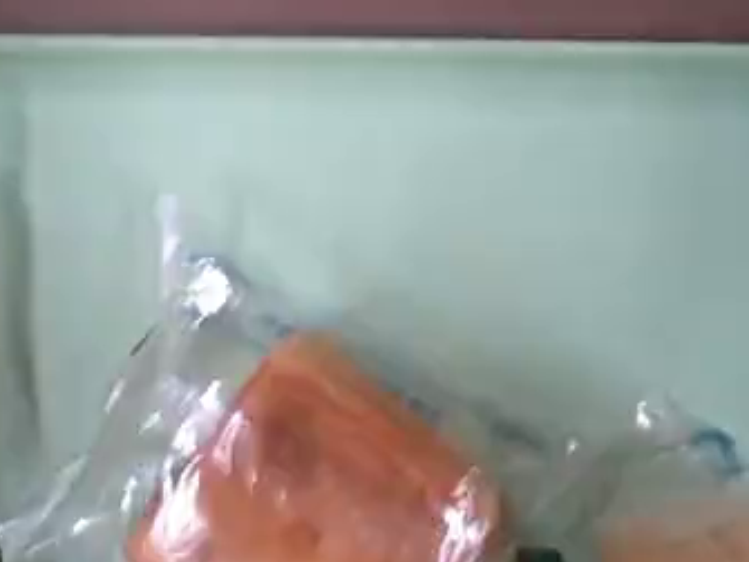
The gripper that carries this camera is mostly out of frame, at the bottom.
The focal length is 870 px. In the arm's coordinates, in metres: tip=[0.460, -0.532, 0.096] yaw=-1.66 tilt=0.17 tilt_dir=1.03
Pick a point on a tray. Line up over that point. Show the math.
Tray: at (577, 222)
Where the gripper would land: (312, 477)
Error right in the image: about 0.066 m
Error up in the image: about 0.061 m
Image right, in the arm's axes = (cos(yaw), sin(yaw)) = (cos(-1.66), sin(-1.66)) = (-0.089, -0.996)
Image up, in the arm's axes = (-sin(yaw), cos(yaw)) = (0.996, -0.089)
Move = error right * image right + error up * image up = 0.066 * (-0.089, -0.996) + 0.061 * (0.996, -0.089) = (0.055, -0.071) m
Target = tip + move = (0.460, -0.532) + (0.055, -0.071) = (0.515, -0.603) m
Length of the move = sqrt(0.055^2 + (-0.071)^2) = 0.090 m
Lined up already (within 0.02 m)? 0.090 >= 0.02, so no
